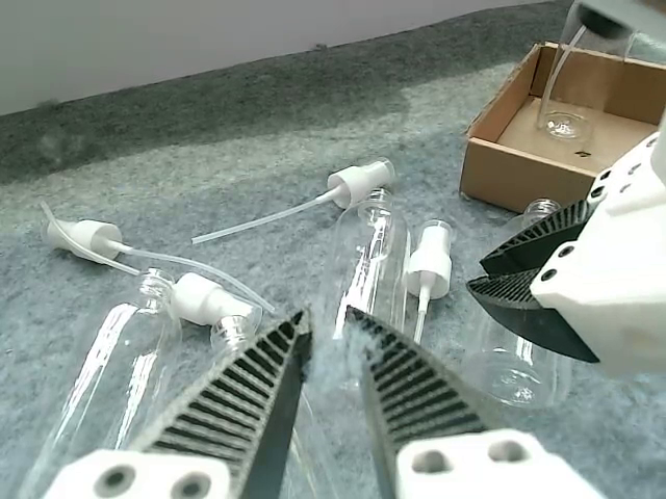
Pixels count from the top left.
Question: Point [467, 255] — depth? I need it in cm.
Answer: The depth of point [467, 255] is 26.6 cm.

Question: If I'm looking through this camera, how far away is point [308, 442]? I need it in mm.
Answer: The range from the camera to point [308, 442] is 195 mm.

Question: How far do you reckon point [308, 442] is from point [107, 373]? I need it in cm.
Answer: The 3D distance between point [308, 442] and point [107, 373] comes to 10.0 cm.

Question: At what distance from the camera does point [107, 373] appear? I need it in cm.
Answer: Point [107, 373] sits 21.9 cm from the camera.

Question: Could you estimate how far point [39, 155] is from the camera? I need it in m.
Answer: The camera sees point [39, 155] at a depth of 0.342 m.

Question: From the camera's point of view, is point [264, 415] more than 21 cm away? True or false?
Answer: False

